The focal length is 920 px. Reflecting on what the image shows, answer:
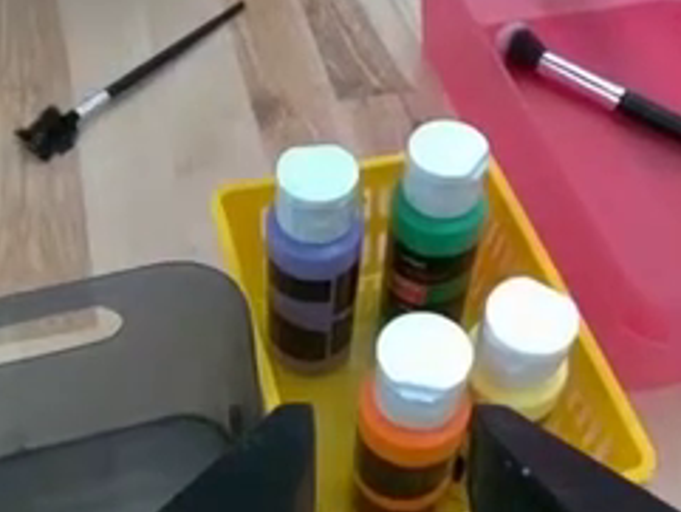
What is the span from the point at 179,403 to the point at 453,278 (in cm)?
11.3

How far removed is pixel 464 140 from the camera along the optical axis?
312 mm

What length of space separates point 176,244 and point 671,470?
8.86 inches

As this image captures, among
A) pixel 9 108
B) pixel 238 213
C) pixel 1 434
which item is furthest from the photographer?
pixel 9 108

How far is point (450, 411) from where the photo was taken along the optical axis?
0.854 feet

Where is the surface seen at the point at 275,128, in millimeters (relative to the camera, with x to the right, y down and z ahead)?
(-33, -63, 459)

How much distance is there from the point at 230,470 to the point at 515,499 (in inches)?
1.06

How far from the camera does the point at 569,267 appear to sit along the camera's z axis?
14.30 inches

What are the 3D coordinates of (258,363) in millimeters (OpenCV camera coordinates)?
(-27, 35, 297)

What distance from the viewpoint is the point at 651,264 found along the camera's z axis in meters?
0.415

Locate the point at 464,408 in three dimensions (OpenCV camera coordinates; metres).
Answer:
(0.036, 0.045, 0.269)

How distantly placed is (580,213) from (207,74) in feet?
0.741

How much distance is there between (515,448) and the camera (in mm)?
90

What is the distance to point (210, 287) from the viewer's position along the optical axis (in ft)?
0.995

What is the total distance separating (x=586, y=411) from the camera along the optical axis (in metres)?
0.315

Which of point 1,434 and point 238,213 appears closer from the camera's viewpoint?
point 1,434

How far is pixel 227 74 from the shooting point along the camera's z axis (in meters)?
0.484

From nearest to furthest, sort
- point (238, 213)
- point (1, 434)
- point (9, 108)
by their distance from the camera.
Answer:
point (1, 434) < point (238, 213) < point (9, 108)

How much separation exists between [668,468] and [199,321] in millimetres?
187

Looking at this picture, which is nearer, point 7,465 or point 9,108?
point 7,465

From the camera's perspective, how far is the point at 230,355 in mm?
324

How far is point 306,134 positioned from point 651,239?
17.1 centimetres
